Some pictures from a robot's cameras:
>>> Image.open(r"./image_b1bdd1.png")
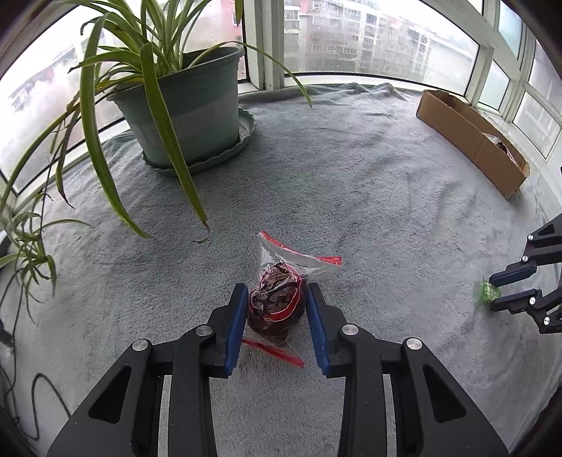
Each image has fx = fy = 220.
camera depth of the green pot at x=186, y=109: 0.153m
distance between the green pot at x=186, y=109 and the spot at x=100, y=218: 0.155m
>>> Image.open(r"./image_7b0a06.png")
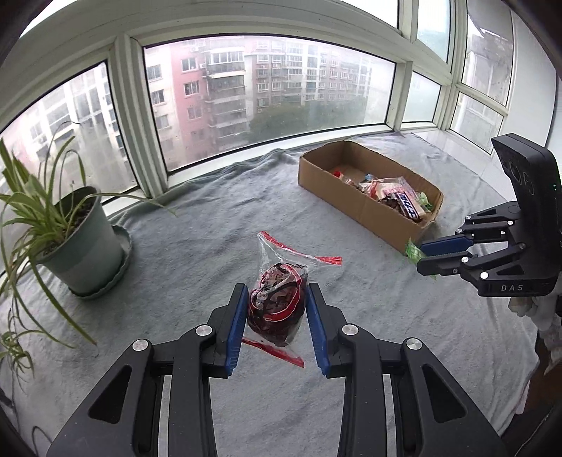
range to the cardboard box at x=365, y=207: 0.312m
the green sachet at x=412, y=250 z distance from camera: 0.177m
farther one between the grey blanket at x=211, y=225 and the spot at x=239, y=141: the spot at x=239, y=141
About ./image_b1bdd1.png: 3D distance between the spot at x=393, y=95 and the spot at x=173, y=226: 0.508m
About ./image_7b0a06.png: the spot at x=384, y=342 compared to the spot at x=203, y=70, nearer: the spot at x=384, y=342
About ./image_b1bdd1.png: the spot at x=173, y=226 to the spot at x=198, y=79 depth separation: 0.044m
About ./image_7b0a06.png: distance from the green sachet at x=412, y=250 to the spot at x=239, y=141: 0.432m
